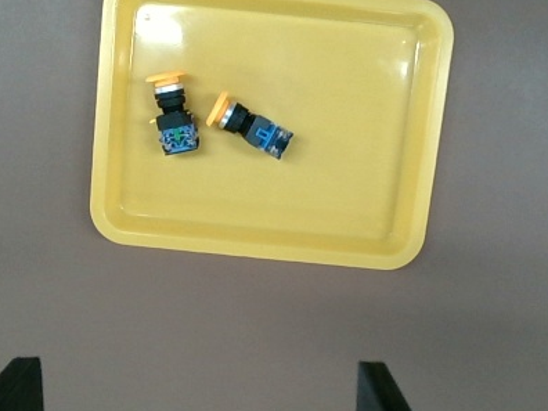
is the spot at [140, 215] behind the spot at [2, 393] depth-wise
A) No
B) Yes
B)
Depth estimate for the spot at [377, 97], please.
A) 333 mm
B) 548 mm
B)
What's the camera's distance to the yellow tray seen at [404, 121]?
A) 268 mm
B) 1144 mm
C) 554 mm
C)
how far away is the spot at [51, 168] from the camera in this shot
A) 1684 mm
B) 788 mm
C) 539 mm
D) 1152 mm
C)
